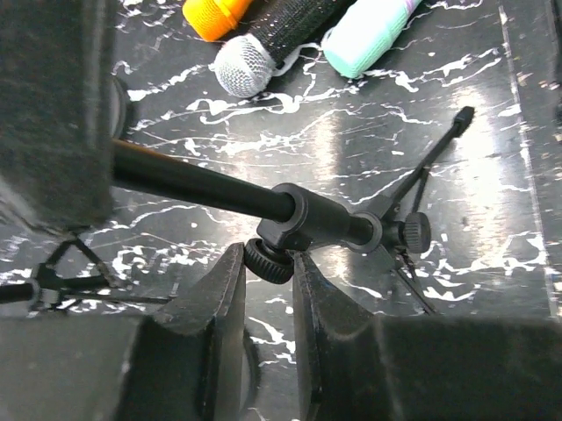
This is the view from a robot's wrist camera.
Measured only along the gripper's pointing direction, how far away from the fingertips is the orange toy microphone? Roughly 26 cm
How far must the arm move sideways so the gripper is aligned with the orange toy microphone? Left by 6 cm
